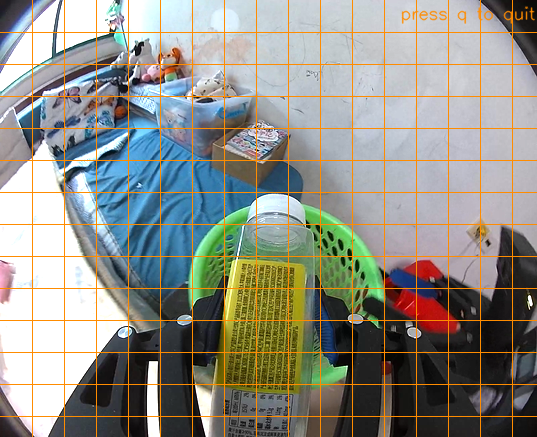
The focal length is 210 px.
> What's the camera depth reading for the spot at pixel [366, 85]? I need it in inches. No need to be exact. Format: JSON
{"estimate_in": 20}
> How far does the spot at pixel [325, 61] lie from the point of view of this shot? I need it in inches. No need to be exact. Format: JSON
{"estimate_in": 21}
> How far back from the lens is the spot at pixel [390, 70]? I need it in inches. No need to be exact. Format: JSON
{"estimate_in": 17}
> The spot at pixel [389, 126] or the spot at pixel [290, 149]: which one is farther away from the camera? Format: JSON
{"estimate": "spot at pixel [290, 149]"}
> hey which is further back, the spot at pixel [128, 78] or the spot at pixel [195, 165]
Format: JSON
{"estimate": "spot at pixel [128, 78]"}
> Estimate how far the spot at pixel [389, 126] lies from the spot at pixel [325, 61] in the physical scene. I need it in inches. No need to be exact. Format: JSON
{"estimate_in": 13}
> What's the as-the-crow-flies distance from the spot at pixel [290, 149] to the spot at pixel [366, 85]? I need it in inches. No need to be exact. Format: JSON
{"estimate_in": 17}
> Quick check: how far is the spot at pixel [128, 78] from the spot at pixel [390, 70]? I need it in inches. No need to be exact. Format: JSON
{"estimate_in": 59}
